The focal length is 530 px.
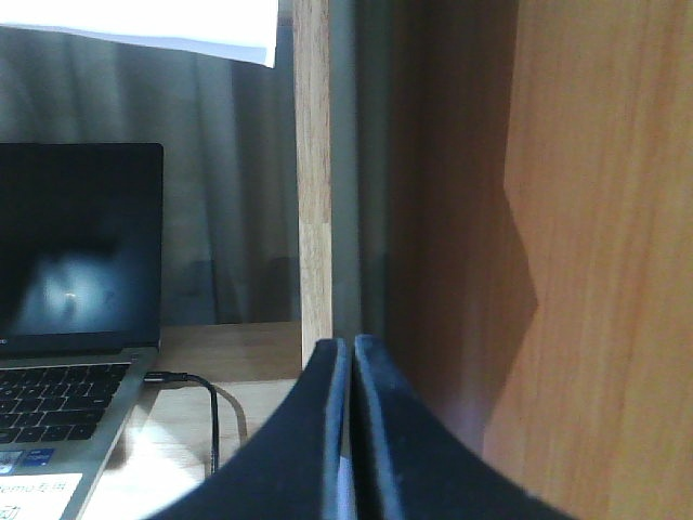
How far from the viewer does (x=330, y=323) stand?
1.018 ft

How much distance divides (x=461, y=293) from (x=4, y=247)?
1.466 ft

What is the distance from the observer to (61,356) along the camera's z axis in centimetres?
52.3

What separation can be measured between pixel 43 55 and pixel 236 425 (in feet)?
1.481

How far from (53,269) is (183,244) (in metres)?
0.153

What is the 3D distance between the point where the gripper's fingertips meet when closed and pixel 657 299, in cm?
17.9

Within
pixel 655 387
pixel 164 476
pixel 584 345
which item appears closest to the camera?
pixel 655 387

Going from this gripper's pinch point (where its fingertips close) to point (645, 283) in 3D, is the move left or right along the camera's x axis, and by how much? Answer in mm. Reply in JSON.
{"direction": "right", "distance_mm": 135}

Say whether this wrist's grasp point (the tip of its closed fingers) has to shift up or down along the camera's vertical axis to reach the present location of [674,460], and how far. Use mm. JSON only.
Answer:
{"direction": "down", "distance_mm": 65}

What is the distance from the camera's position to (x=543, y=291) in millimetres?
324

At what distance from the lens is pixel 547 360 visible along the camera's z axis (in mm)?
325

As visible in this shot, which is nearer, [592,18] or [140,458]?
[592,18]

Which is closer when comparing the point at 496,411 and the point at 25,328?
the point at 496,411

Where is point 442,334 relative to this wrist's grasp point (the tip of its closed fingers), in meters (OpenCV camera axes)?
(0.093, 0.060, 0.405)

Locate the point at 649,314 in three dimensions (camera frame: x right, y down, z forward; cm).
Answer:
(13.6, 3.2, 24.2)

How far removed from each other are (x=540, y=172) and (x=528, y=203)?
0.023 metres

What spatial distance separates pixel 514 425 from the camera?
1.229 ft

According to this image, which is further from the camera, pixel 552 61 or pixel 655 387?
pixel 552 61

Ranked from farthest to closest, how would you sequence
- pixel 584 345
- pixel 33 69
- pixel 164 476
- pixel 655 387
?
pixel 33 69 > pixel 164 476 > pixel 584 345 > pixel 655 387

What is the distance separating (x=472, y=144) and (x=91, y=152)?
1.297 ft

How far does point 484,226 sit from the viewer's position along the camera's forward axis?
399mm

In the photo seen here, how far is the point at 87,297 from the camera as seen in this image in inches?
21.23

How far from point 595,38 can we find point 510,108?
0.295ft

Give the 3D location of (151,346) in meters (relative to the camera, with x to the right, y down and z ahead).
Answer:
(-0.197, 0.104, 0.540)

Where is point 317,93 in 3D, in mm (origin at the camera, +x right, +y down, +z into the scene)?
(-15, -76, 274)

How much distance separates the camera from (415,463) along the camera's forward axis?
0.233 ft

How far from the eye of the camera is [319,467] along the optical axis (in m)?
0.069
